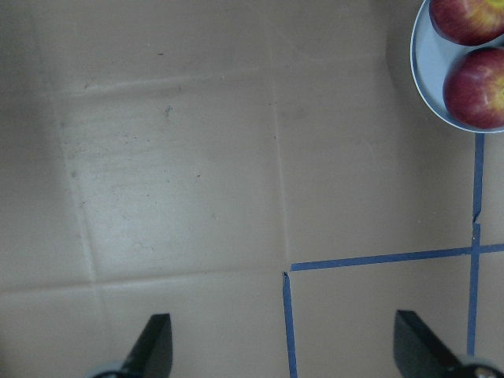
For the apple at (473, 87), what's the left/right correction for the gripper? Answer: 194 mm to the right
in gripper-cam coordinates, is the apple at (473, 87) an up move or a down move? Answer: up
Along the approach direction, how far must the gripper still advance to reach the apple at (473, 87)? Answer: approx. 201 mm
